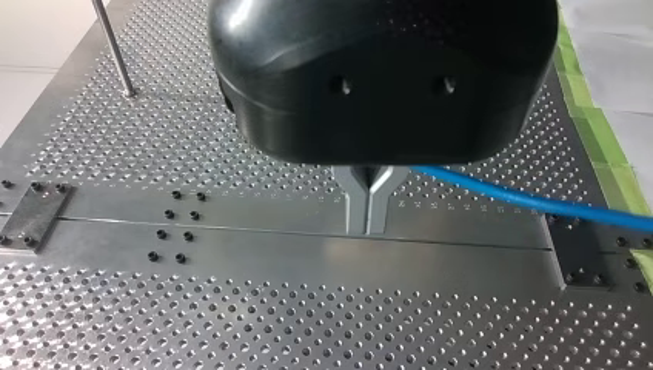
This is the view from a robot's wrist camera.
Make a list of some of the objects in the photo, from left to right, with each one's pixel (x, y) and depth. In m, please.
- metal rod: [116, 56], 0.655 m
- green tape: [621, 190], 0.595 m

